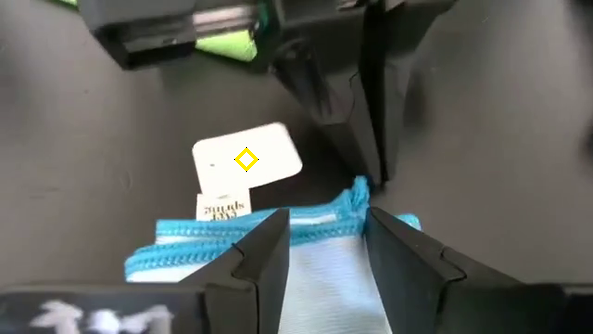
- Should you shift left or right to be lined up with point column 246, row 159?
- left
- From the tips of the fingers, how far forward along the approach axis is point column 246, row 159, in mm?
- 54 mm
